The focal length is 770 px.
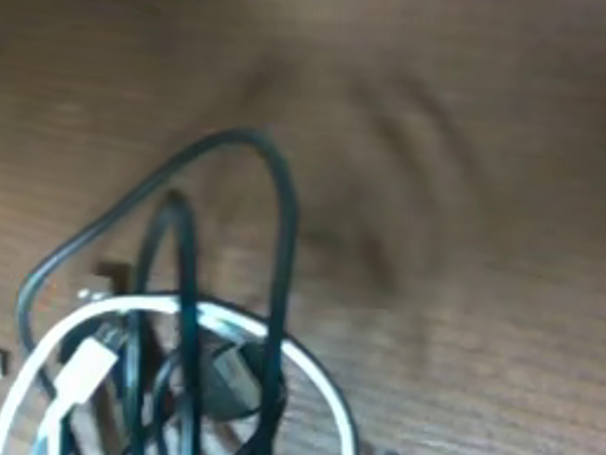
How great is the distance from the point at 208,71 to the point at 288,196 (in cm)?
4.5

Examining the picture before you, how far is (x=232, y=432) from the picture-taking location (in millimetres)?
211

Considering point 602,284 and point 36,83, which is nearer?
point 602,284

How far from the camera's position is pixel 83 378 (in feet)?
0.676

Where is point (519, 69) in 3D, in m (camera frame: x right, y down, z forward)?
(0.053, -0.039, 0.207)

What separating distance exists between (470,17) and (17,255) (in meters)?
0.148

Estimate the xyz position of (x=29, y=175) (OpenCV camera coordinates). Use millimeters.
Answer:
(-88, -17, 236)

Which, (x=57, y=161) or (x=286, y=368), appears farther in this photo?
(x=57, y=161)

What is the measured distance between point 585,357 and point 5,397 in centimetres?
16.6

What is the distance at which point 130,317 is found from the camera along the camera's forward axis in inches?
8.30

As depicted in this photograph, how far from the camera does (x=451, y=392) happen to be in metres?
0.202

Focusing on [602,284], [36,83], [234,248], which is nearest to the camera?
[602,284]

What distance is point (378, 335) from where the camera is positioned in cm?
20.8

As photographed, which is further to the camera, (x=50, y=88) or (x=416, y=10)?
(x=50, y=88)

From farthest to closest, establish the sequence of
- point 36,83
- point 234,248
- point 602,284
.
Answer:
point 36,83
point 234,248
point 602,284

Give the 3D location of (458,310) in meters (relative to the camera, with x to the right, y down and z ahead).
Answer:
(0.038, 0.021, 0.204)

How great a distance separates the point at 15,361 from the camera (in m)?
0.231

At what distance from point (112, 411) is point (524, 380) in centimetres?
11.3

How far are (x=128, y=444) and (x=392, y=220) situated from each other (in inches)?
3.74

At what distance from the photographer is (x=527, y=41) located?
8.18 inches

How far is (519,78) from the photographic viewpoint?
0.207 metres

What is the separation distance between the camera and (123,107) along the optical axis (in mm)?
231

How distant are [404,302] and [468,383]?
25mm
